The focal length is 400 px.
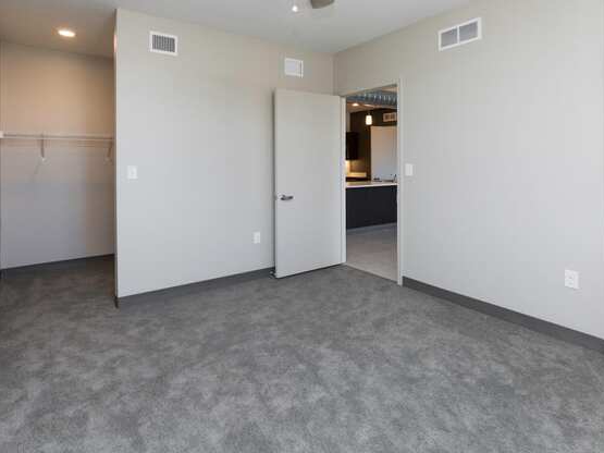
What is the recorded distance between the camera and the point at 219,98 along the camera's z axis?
4.13 meters

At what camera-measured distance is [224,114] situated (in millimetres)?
4178

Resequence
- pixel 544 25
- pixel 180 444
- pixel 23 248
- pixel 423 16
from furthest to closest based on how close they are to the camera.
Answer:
1. pixel 23 248
2. pixel 423 16
3. pixel 544 25
4. pixel 180 444

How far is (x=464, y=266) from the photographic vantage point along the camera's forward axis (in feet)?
12.0

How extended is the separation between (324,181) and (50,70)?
354 centimetres

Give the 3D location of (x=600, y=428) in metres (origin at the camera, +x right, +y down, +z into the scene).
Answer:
(1.40, 0.95, 1.88)

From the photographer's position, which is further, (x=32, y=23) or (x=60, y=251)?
(x=60, y=251)

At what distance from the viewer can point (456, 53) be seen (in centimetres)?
355

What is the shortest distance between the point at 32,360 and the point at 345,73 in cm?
422

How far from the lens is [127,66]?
357 cm

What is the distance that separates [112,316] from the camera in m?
3.44

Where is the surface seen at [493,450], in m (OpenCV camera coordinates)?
(0.83, 0.97, 1.74)

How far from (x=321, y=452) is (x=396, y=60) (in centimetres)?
372

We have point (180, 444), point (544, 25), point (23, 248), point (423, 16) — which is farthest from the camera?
point (23, 248)

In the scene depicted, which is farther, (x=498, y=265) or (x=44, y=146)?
(x=44, y=146)

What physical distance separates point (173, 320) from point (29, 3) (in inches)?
117

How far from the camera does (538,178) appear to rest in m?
3.01

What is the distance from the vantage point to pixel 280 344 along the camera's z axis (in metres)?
2.86

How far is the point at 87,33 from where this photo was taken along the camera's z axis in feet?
13.6

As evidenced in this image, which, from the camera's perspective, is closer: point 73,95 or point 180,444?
point 180,444

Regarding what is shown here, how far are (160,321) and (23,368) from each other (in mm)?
1004

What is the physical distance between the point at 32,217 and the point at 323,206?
11.6ft

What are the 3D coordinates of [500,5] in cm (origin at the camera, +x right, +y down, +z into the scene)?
(158, -176, 319)
